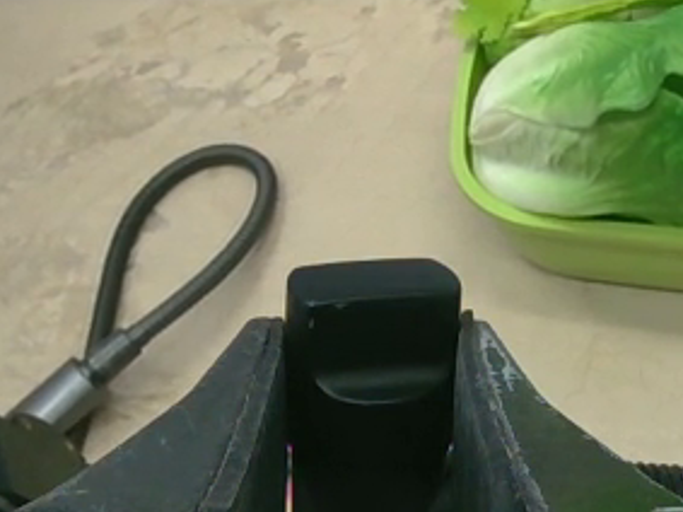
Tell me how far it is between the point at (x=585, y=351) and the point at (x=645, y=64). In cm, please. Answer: Close to 17.8 cm.
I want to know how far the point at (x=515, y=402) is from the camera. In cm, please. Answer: Close to 10.5 cm.
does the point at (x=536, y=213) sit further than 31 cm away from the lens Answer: yes
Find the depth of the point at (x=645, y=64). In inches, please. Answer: The point at (x=645, y=64) sits about 15.4 in away.
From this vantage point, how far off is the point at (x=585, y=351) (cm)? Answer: I'd say 51.0 cm.
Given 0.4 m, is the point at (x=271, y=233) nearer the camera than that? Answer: no
